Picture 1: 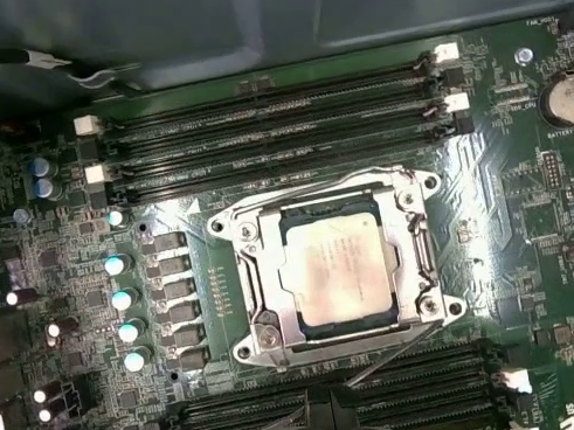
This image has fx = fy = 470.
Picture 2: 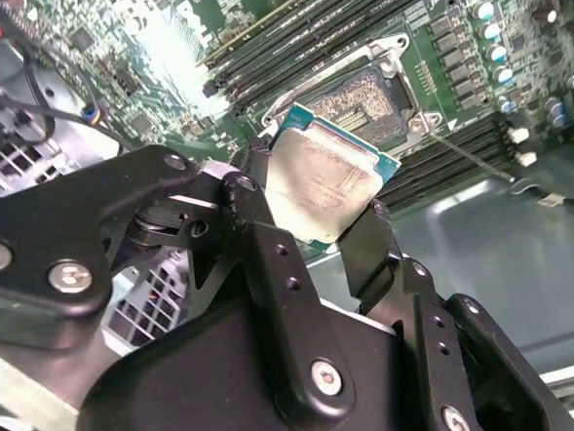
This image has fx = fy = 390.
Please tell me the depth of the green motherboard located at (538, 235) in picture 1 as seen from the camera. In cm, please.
approx. 20.0 cm
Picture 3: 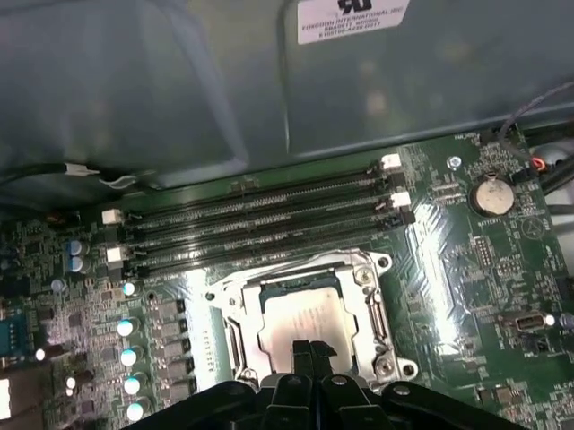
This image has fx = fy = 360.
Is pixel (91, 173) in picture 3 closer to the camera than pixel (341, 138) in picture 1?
yes
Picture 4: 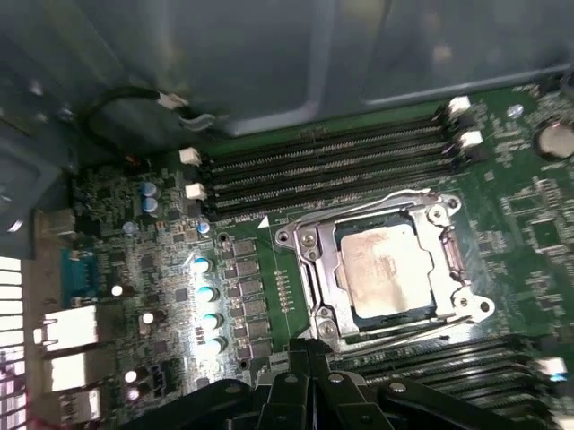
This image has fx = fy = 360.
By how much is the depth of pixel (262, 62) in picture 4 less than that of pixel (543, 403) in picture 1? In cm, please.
4.2 cm
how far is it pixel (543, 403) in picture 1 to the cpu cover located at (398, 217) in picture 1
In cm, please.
approx. 10.7 cm
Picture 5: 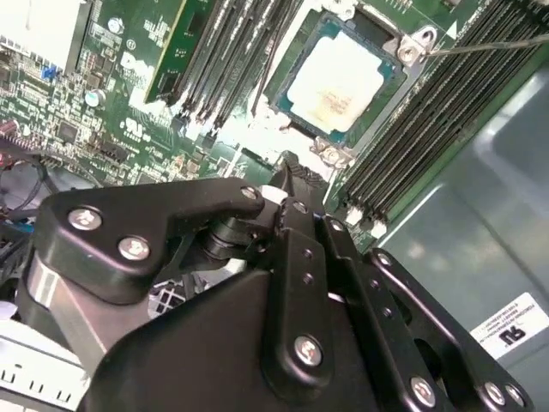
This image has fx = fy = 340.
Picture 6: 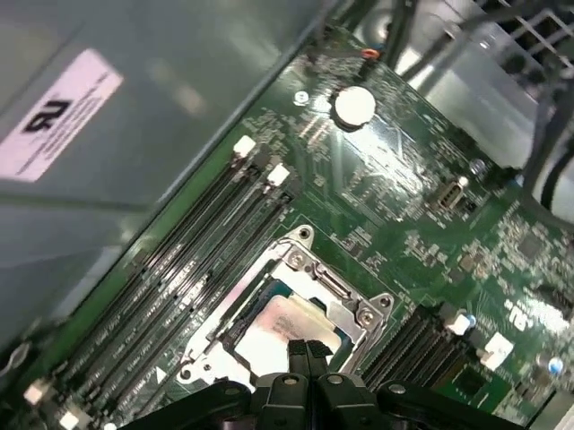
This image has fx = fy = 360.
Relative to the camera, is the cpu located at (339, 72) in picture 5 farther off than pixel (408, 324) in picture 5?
yes
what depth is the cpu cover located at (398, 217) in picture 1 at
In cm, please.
approx. 19.5 cm
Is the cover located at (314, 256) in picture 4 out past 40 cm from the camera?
no
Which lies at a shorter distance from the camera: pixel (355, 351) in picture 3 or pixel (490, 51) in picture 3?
pixel (490, 51) in picture 3
